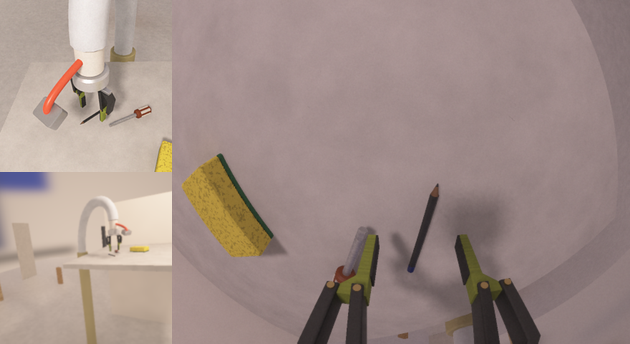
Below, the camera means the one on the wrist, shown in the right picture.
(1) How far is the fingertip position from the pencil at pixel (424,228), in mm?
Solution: 31mm.
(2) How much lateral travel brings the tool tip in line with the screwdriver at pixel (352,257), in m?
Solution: Left by 0.060m.
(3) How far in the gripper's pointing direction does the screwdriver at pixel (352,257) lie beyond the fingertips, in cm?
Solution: 1.9cm.
